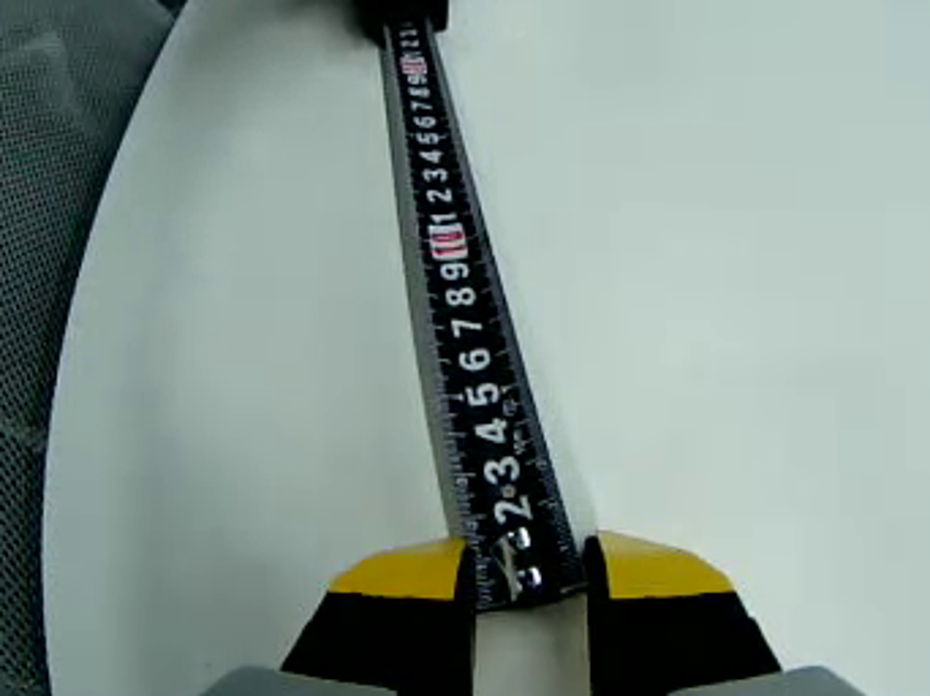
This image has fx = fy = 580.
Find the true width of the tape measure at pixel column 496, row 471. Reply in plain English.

The span of the tape measure at pixel column 496, row 471 from edge to edge is 2.6 cm.

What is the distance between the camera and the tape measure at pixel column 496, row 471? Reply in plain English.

In camera coordinates, the tape measure at pixel column 496, row 471 has a depth of 12.6 cm.

